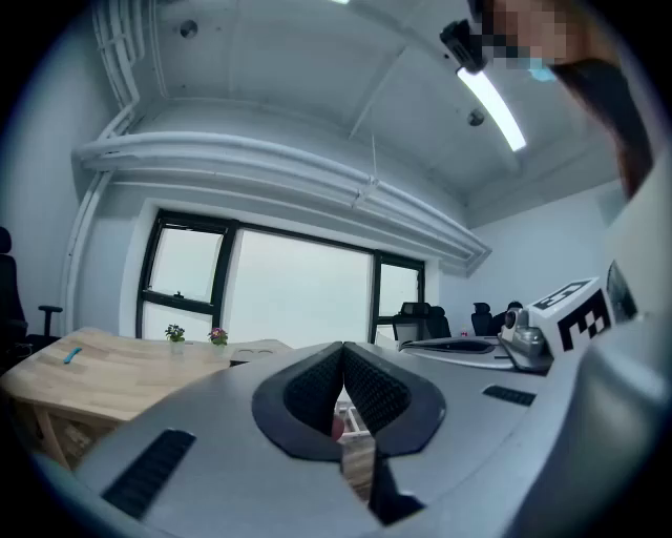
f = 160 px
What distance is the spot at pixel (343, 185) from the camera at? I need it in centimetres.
121.0 centimetres.

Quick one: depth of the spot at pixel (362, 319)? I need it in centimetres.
183.5 centimetres.

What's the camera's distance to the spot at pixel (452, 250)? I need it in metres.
2.273 metres.

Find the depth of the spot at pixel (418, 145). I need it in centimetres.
177.7 centimetres.

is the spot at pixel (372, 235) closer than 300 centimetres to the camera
Yes.

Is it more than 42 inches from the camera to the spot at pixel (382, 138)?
Yes.

